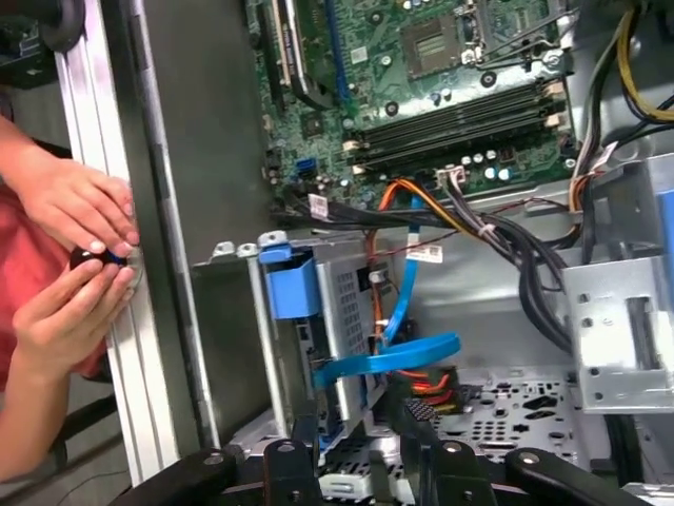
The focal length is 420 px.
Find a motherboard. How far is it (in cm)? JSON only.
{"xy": [382, 90], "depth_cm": 34.1}
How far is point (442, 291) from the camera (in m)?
0.351
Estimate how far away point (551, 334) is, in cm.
20.7
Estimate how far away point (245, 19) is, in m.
0.386
